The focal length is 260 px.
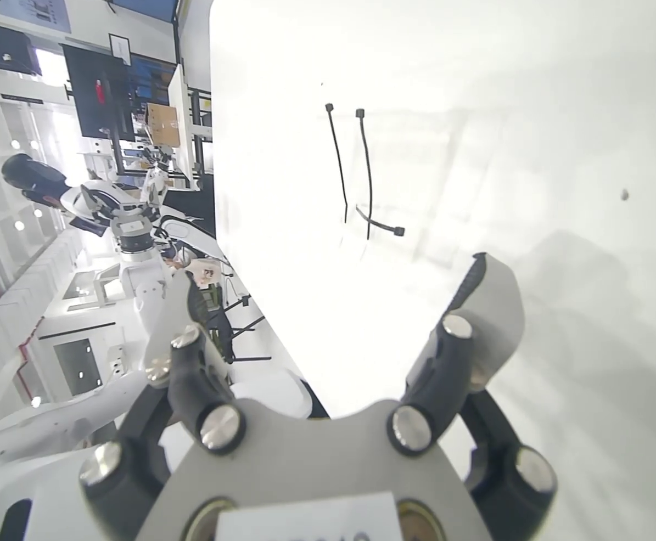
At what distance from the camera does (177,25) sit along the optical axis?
371.0 cm

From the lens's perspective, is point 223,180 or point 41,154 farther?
point 41,154

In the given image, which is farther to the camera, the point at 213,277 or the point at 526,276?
the point at 213,277

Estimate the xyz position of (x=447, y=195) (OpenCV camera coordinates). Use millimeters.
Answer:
(75, -47, 151)

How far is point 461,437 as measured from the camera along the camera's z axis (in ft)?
0.517

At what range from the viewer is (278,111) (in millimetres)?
321

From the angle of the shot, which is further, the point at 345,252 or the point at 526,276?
the point at 345,252

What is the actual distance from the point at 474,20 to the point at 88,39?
589.7 cm

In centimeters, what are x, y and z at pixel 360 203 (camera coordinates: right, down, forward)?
(3.1, -6.0, 21.5)

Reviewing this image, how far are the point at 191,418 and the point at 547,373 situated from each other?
0.489 ft

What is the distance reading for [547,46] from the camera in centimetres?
10.5

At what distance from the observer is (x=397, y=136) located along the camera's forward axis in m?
0.176

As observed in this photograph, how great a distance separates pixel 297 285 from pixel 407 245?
0.190m

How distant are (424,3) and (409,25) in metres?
0.012

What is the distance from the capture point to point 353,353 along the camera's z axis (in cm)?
24.4

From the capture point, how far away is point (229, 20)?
42.6cm

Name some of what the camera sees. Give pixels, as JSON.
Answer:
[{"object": "cross tie", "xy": [377, 223]}, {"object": "outer tie", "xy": [340, 163]}]

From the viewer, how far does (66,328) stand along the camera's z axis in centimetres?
464.7
